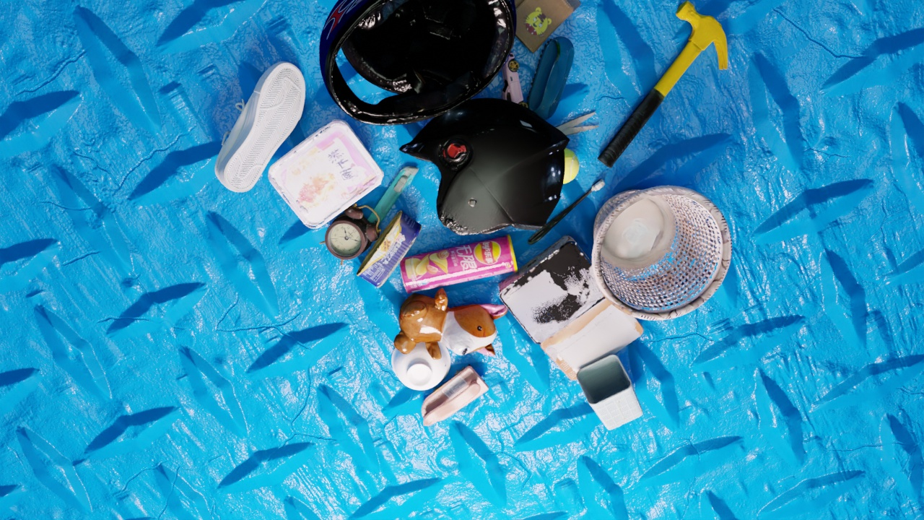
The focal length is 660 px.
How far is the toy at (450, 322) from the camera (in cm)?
124.6
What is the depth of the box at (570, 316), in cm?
125.6
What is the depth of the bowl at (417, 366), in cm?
129.7
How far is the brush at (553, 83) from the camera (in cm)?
113.2
